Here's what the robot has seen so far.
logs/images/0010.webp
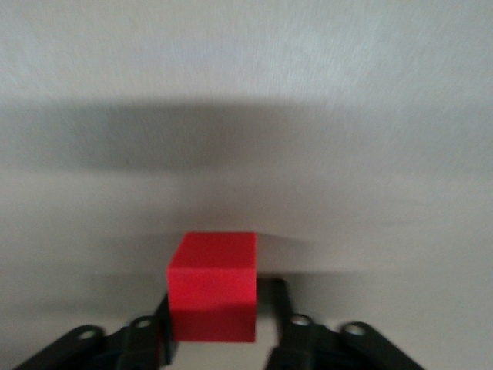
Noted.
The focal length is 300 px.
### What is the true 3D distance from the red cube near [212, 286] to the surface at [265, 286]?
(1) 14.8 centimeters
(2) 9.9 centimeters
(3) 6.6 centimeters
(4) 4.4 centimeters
4

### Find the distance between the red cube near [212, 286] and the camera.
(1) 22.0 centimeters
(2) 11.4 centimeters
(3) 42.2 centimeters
2

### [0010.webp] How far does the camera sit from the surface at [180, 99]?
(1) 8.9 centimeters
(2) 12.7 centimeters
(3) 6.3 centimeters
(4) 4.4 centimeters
2

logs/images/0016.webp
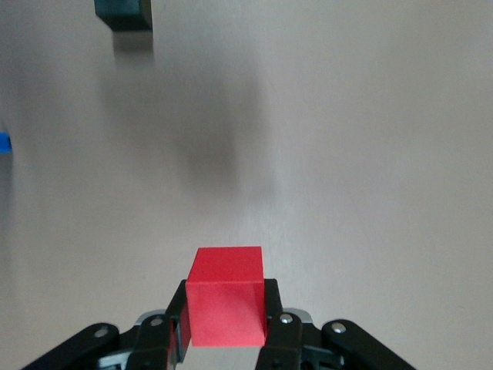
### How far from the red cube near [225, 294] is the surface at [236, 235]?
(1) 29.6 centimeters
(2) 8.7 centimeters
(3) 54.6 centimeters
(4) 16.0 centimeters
4

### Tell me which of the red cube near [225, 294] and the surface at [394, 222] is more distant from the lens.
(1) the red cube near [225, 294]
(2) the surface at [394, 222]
2

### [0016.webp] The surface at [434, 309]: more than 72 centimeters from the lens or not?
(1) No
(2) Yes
1

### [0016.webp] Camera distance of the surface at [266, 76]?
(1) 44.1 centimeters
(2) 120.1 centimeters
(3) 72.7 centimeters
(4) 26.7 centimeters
4

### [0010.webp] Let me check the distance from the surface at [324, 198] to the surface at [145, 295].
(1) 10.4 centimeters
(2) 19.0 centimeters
1

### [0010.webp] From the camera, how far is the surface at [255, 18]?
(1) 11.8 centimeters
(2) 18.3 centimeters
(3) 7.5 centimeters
1

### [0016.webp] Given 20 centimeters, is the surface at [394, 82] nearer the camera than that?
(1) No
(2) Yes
1

